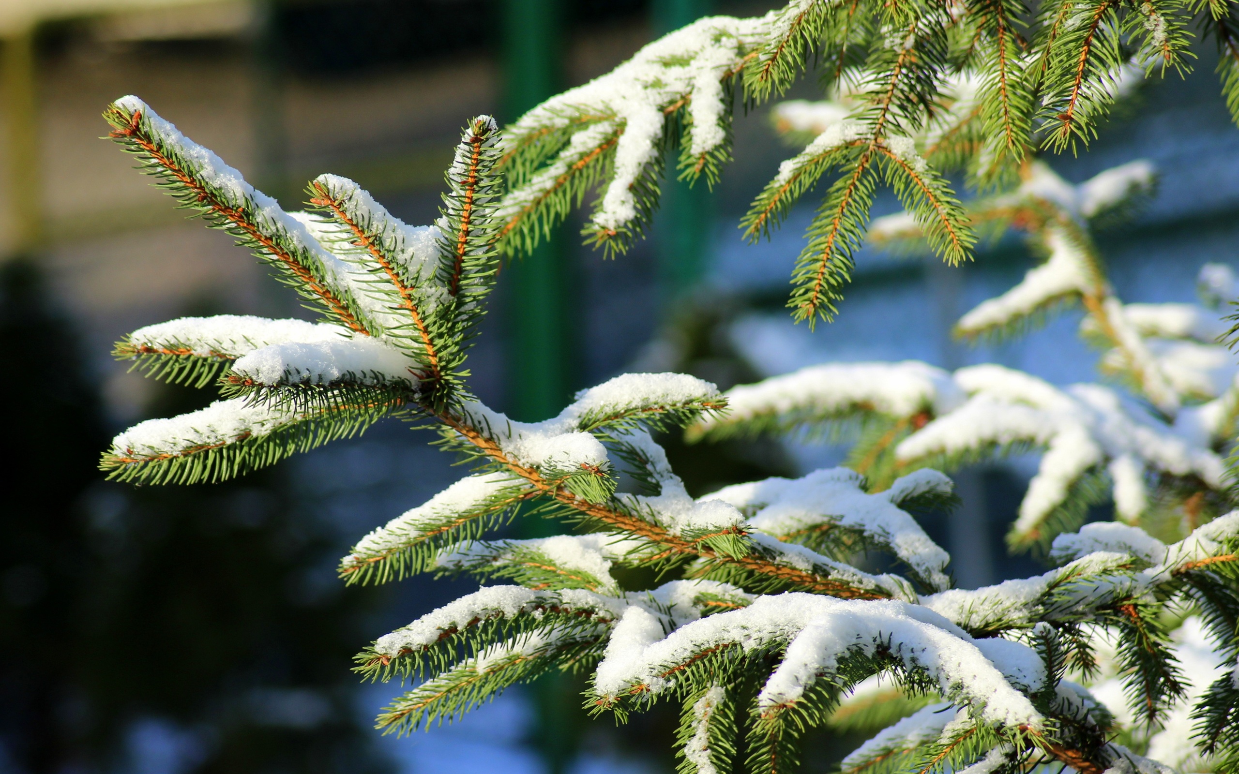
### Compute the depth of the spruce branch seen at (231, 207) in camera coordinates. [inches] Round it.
19

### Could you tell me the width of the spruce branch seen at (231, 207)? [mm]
20

